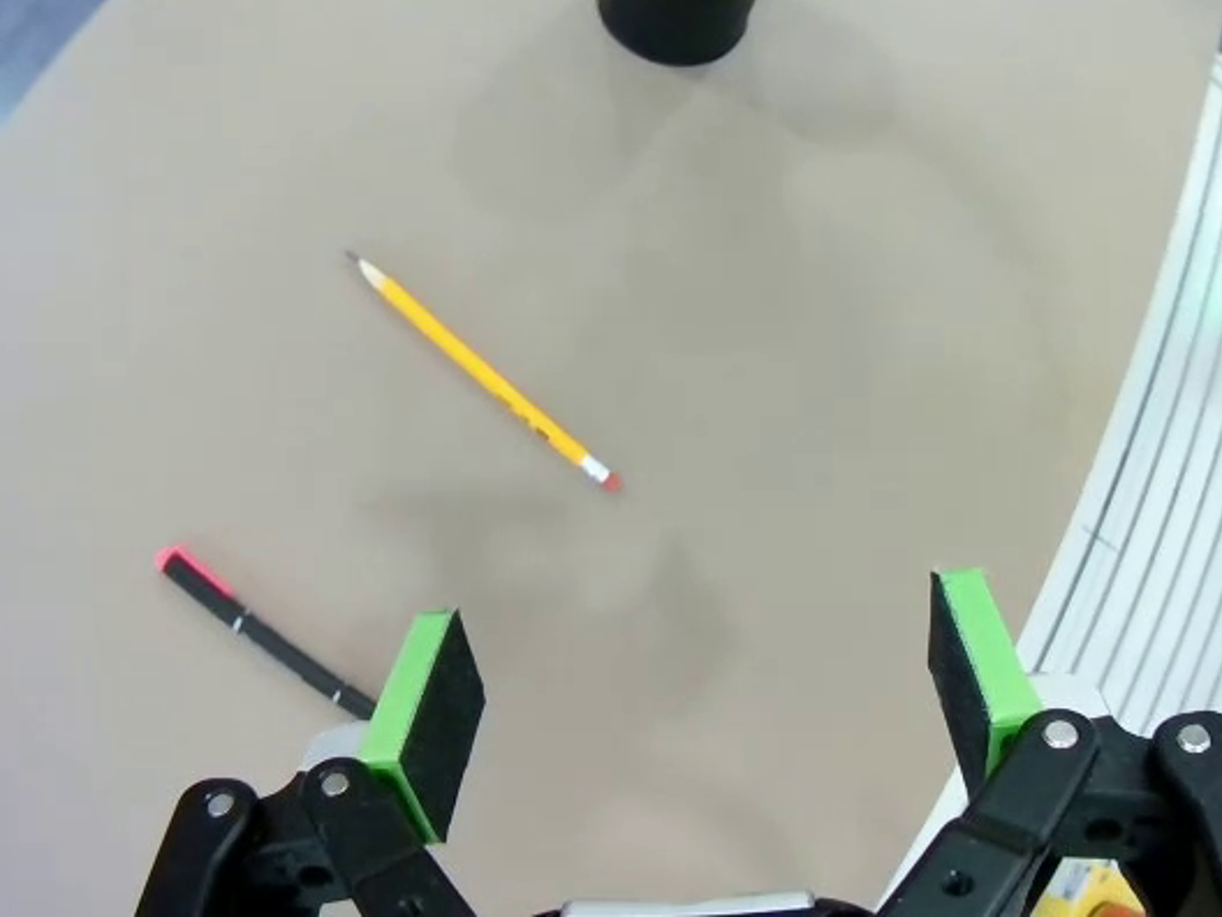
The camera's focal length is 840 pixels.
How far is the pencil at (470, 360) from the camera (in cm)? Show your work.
Actual size ≈ 16.3 cm
Opposite edges: (348, 254), (617, 489)
Size in the image = √((617 - 348)² + (489 - 254)²) = 357 px
Depth = focal length · actual size / size in the image = 840 · 16.3 / 357 = 38.4 cm
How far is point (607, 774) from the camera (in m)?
0.339
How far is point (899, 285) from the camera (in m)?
0.414
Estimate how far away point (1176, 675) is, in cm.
54.9
